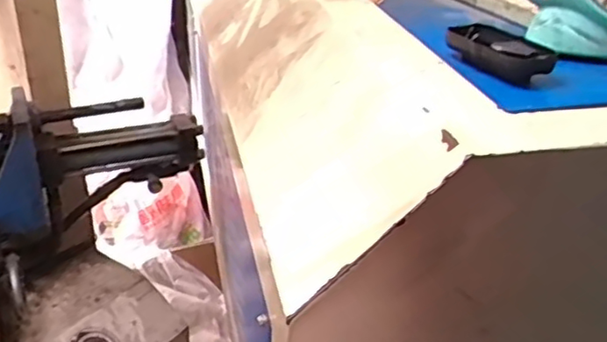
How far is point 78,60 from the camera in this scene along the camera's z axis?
226.8 cm

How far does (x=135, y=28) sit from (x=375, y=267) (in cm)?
185.2

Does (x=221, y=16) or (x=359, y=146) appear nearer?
(x=359, y=146)

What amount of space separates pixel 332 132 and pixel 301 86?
0.335 ft

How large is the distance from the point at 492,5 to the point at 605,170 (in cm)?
38.3

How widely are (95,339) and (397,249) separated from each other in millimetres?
776

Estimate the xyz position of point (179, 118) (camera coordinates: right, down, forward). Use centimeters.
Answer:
(-21.1, -8.9, 107.6)

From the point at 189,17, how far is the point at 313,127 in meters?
1.584

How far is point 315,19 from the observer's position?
816 millimetres

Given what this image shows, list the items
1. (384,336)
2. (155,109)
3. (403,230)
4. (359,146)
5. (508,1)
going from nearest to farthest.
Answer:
(403,230) → (384,336) → (359,146) → (508,1) → (155,109)

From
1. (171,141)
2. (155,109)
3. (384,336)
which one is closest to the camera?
(384,336)

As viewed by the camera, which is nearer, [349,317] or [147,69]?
[349,317]

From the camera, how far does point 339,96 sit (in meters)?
0.641

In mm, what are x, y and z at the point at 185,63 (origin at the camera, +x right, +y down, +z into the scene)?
(-408, -371, 2185)

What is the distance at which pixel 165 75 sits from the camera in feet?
6.927

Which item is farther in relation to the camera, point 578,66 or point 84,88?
point 84,88

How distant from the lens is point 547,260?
1.937 ft

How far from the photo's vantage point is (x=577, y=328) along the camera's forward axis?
2.133ft

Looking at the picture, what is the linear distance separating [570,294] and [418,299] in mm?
217

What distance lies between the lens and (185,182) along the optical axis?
204.2cm

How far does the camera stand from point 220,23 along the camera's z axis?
1155 millimetres

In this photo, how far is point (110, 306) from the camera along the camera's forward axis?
3.695 feet

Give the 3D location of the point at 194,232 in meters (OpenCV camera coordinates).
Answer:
(-0.357, 0.202, 2.065)
